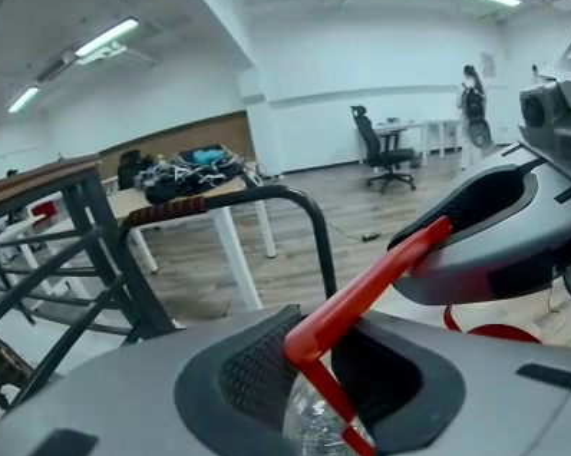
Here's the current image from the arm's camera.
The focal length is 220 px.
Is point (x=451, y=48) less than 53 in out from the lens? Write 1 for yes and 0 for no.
0
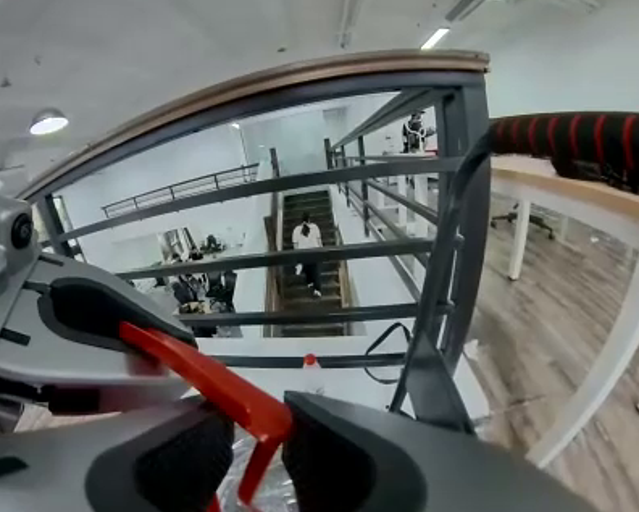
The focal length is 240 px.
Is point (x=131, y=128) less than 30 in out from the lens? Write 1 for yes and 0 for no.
1
